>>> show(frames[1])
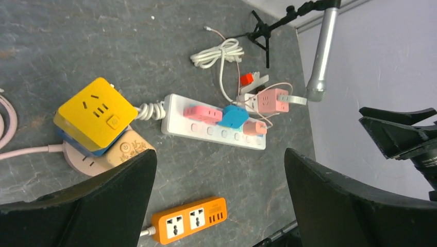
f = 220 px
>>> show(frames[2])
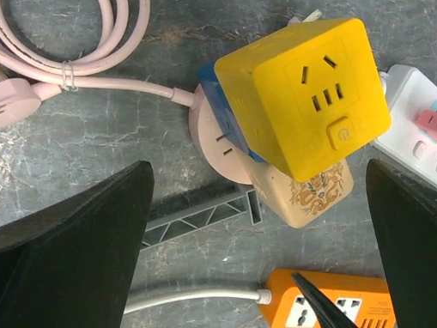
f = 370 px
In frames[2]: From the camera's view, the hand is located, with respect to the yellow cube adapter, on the left.
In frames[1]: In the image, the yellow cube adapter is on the left.
